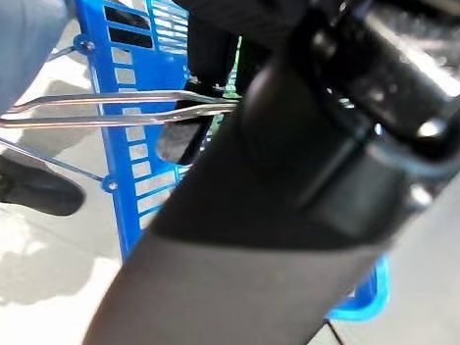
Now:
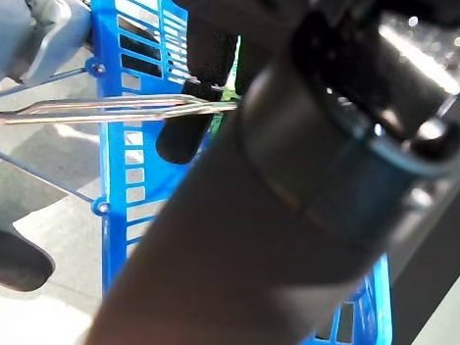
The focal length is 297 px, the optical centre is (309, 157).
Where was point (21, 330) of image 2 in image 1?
out of view
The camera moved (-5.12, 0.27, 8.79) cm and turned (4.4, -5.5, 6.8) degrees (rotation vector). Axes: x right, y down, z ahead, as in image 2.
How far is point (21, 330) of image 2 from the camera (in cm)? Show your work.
Match in image 1: out of view, so can't triangulate
Depth by eye ~ 41.0 cm
